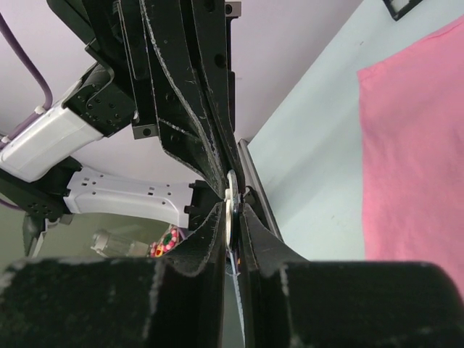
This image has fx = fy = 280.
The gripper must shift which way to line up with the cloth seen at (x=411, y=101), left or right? Going by the photo, right.
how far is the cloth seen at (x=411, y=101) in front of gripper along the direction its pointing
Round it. 23 cm from the fingertips.
